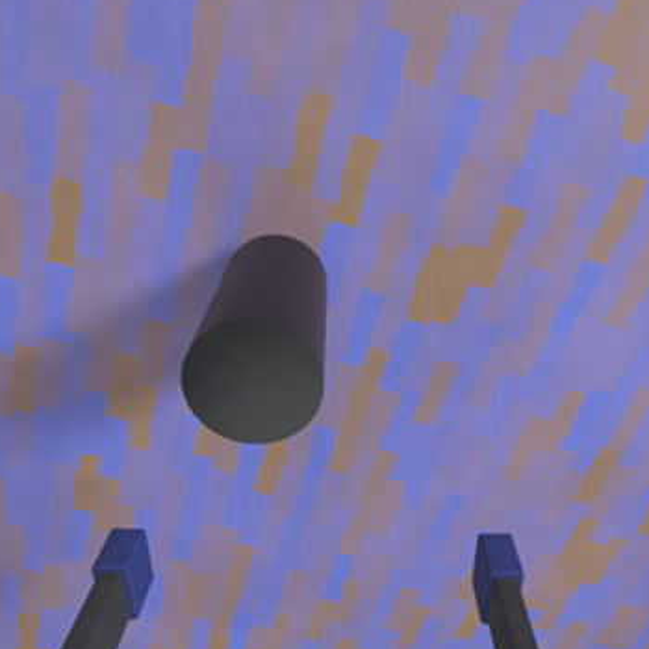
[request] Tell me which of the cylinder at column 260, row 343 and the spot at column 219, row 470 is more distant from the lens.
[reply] The spot at column 219, row 470 lies farther out.
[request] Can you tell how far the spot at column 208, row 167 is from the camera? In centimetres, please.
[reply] Maybe 24.9 centimetres.
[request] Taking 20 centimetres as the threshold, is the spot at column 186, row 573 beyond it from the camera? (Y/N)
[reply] Y
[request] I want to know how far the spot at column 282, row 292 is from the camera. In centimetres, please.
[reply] I'd estimate 20.3 centimetres.
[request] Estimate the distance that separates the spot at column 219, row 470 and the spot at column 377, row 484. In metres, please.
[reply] About 0.077 metres.
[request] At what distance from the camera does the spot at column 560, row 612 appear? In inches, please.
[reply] 13.4 inches.
